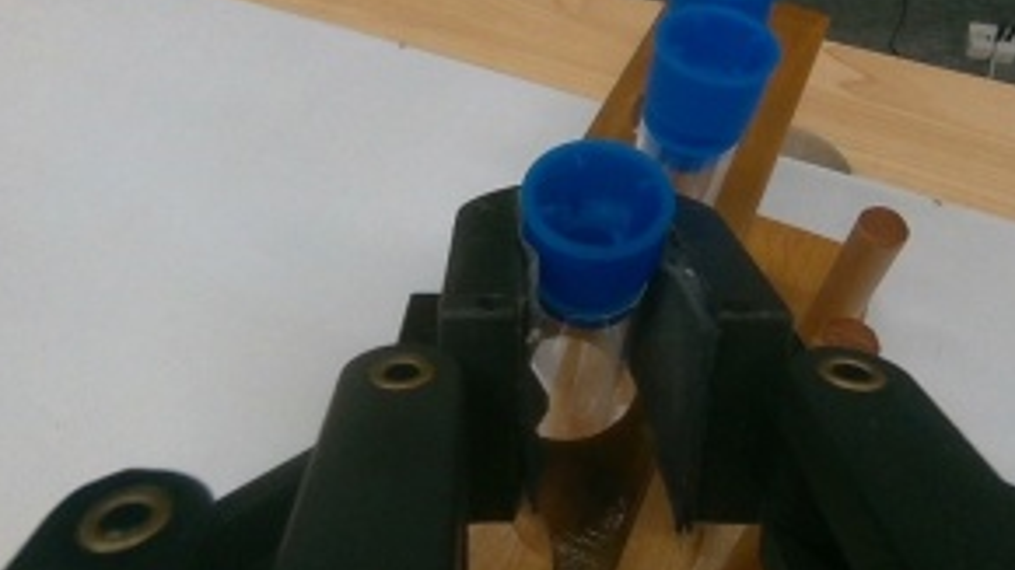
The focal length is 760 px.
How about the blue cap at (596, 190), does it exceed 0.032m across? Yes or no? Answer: no
